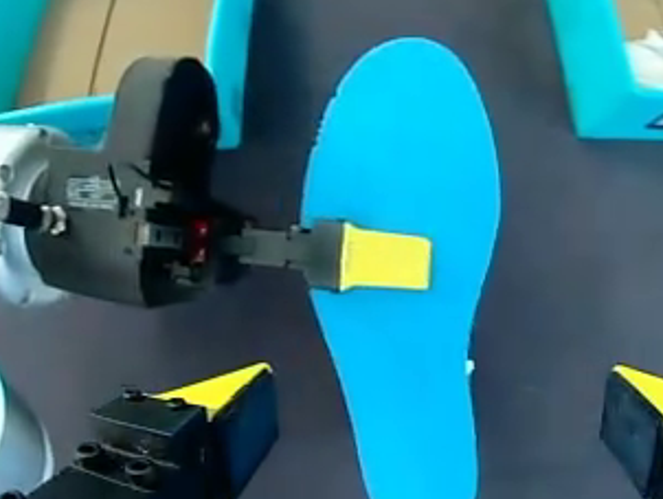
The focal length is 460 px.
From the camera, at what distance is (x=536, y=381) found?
18.62 inches

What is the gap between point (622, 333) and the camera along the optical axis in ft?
1.55

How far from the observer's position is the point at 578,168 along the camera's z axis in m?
0.50

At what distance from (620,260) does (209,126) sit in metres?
0.49

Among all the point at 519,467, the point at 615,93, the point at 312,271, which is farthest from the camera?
the point at 519,467

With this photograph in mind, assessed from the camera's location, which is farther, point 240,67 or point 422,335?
point 240,67

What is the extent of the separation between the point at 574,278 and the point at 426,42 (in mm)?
389

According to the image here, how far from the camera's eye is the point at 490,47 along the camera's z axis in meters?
0.52

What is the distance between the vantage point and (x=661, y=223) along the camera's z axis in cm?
48.6

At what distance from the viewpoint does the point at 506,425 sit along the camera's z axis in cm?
46.9

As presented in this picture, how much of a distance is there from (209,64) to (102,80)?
9.91 inches

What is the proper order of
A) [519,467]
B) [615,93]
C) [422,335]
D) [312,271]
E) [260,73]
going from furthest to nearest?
[260,73] → [519,467] → [615,93] → [422,335] → [312,271]

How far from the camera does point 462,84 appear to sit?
203 mm

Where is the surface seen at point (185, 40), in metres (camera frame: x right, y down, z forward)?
(-0.199, -0.254, 0.529)

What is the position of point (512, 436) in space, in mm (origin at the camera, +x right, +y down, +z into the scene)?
(194, 218, 467)

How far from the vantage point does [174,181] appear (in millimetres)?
198

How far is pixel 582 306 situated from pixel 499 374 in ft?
0.42

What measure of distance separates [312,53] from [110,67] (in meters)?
0.27

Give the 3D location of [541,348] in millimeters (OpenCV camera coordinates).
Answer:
(232, 117, 477)

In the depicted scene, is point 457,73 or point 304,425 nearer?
point 457,73

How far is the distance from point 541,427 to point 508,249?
214mm

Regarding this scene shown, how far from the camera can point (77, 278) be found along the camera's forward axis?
18.2 cm

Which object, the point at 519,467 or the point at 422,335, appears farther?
the point at 519,467
